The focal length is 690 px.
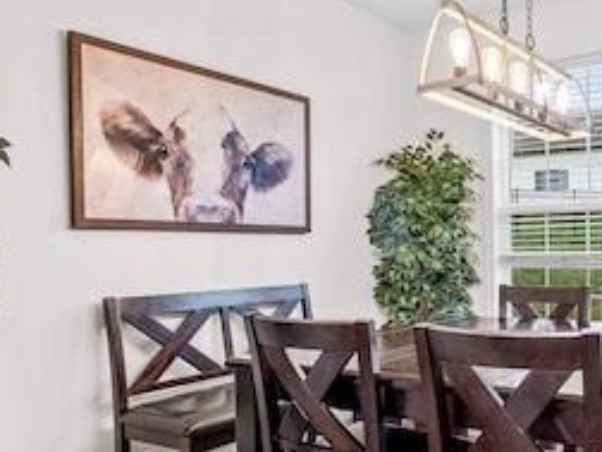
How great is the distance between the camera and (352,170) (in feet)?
14.1

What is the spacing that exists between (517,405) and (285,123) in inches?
103

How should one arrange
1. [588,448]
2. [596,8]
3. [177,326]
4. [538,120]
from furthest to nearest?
1. [596,8]
2. [177,326]
3. [538,120]
4. [588,448]

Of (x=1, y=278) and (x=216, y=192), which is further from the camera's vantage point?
(x=216, y=192)

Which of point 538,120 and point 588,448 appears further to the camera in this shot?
point 538,120

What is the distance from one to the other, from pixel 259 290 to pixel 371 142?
4.53 feet

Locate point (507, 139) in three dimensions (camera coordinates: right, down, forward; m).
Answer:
(1.30, -0.54, 4.28)

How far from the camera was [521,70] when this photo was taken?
8.50 ft

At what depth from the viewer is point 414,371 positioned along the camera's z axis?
1.89 metres

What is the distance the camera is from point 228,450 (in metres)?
3.45

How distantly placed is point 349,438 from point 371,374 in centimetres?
22

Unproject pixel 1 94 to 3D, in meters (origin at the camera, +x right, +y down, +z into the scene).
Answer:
(-1.01, -0.44, 2.87)

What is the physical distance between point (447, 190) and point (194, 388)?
5.89 ft

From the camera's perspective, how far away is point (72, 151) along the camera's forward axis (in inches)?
119

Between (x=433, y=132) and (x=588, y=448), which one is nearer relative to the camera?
(x=588, y=448)

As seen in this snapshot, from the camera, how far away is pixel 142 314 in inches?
122

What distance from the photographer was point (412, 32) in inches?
186

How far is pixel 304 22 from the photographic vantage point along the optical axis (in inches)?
159

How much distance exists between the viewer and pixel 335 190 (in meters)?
4.18

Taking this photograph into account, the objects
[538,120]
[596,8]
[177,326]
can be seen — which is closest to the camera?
[538,120]

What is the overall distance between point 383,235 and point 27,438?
2.09 metres

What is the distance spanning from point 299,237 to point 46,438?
162cm

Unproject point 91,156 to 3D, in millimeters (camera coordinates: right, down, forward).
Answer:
(-780, -251, 3078)
